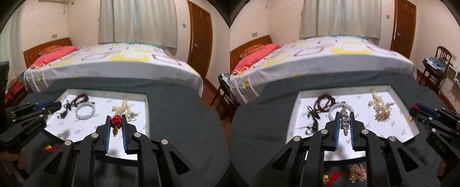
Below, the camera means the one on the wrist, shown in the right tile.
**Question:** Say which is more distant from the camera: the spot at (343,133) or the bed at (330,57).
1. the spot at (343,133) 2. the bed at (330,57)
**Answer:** 2.

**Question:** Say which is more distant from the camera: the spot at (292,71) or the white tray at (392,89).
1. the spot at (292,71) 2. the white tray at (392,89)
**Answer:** 1.

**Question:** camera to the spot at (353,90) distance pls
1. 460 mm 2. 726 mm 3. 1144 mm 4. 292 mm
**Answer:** 4.

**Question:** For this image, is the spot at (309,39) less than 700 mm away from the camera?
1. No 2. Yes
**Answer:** 1.

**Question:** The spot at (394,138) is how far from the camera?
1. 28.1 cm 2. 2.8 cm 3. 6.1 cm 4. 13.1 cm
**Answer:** 3.

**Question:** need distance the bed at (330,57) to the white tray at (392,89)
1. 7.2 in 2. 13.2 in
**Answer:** 2.

